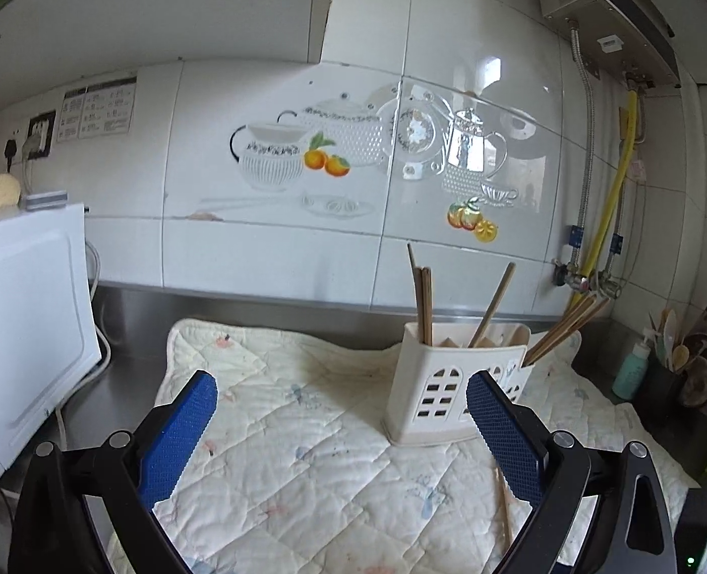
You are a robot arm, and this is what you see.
Prompt: checking depth order, the spot at pixel x=285, y=67 or the spot at pixel x=533, y=234 nearer the camera?
a: the spot at pixel x=285, y=67
b: the spot at pixel x=533, y=234
Response: a

Prompt: what depth is the spot at pixel x=377, y=89 at
a: 38 centimetres
b: 61 centimetres
Response: a

Prompt: Which sits further from the lens, the spot at pixel x=589, y=375 or the spot at pixel x=352, y=479?
a: the spot at pixel x=352, y=479
b: the spot at pixel x=589, y=375
Response: b

Prompt: the depth at the spot at pixel x=189, y=323?
a: 40 centimetres
b: 67 centimetres
Response: a

Prompt: Tell me the distance from the viewpoint to the spot at pixel x=357, y=260.
a: 98 centimetres
b: 46 centimetres
Response: b

